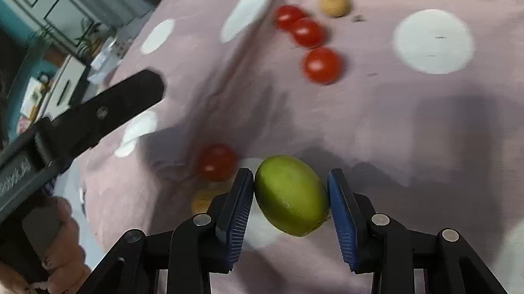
<question>To grasp the yellow-green fruit at (291, 195), what opening width is needed? (in cm)</question>
<answer>3.3 centimetres</answer>
